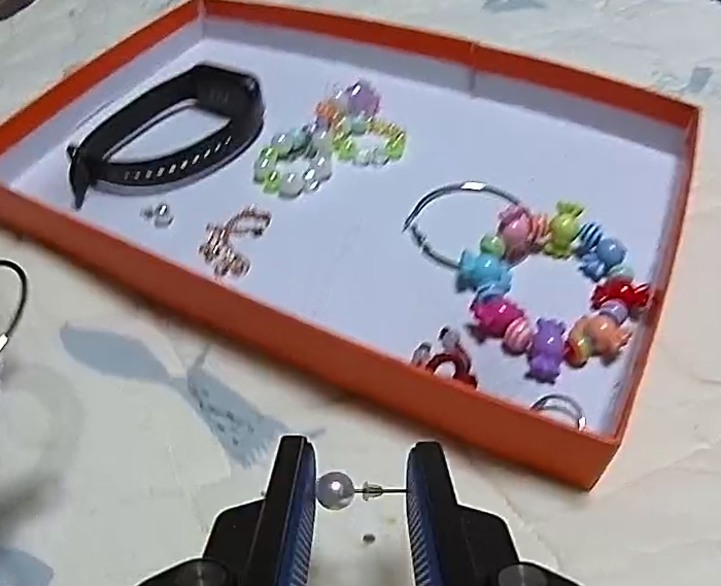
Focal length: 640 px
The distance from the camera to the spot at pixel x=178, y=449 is 19 cm.
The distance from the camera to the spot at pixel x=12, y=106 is 36 cm.
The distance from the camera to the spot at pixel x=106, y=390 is 20 cm.
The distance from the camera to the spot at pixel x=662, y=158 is 27 cm.
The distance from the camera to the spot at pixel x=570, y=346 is 20 cm.
